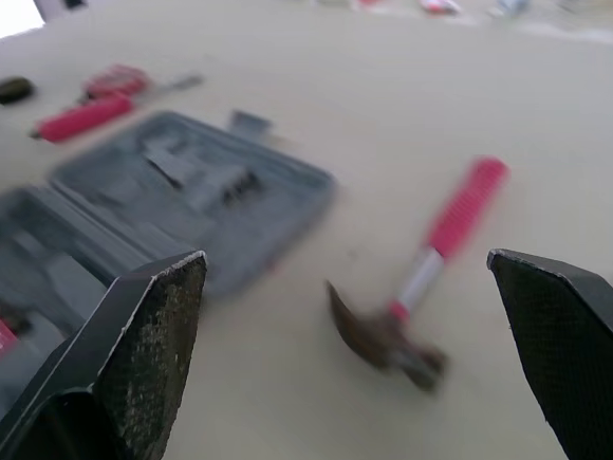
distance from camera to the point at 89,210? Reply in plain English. The point at 89,210 lies at roughly 11.0 inches from the camera.
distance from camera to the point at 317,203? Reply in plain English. The point at 317,203 lies at roughly 10.3 inches from the camera.
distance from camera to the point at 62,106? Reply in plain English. The point at 62,106 lies at roughly 17.5 inches from the camera.
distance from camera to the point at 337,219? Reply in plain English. The point at 337,219 lies at roughly 10.5 inches from the camera.
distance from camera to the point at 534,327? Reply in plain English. The point at 534,327 lies at roughly 3.2 inches from the camera.
